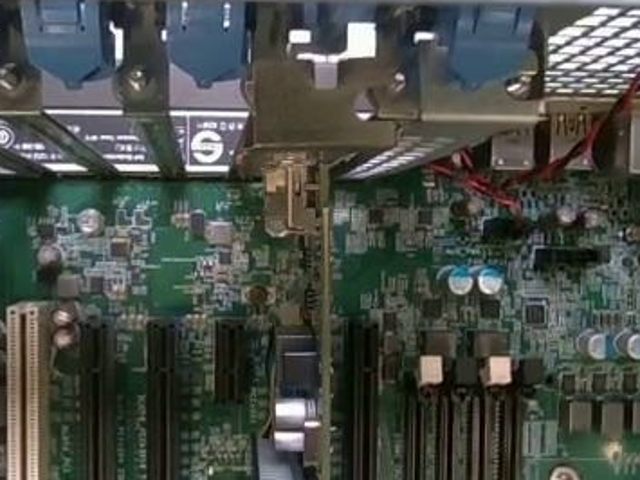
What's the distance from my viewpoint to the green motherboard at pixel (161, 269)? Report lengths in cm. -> 21.8
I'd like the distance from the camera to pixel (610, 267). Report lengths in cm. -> 24.1
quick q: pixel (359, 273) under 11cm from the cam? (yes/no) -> No
